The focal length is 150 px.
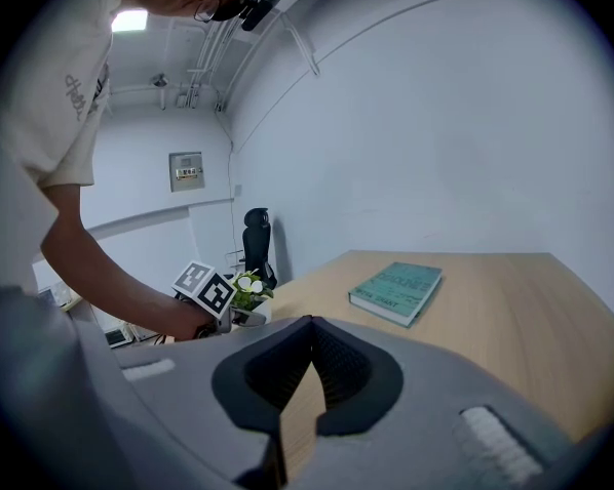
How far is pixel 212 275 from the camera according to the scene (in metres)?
0.23

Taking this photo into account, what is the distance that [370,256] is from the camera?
72.4cm

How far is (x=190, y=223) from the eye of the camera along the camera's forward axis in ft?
5.85

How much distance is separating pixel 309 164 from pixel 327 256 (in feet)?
2.24

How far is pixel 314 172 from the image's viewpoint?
3.333 ft

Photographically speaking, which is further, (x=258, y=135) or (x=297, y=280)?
(x=258, y=135)

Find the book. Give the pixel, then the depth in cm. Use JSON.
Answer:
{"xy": [396, 290], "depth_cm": 33.7}

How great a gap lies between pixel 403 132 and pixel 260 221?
1201 millimetres

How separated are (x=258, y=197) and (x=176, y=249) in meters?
1.30

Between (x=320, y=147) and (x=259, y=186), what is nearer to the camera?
(x=320, y=147)

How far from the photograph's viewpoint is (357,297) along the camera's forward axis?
0.36 metres

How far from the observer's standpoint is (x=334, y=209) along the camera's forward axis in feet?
3.23

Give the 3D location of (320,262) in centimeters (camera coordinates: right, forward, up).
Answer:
(10.8, 120.9, -14.1)

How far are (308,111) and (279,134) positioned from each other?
0.37 metres

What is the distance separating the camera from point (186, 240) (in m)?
1.78

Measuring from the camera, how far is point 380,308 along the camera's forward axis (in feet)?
1.00

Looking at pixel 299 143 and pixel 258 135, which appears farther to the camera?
pixel 258 135

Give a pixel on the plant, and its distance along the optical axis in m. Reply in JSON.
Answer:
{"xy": [248, 288], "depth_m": 0.339}

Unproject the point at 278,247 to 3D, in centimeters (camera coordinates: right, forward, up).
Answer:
(-29.9, 162.9, -2.7)
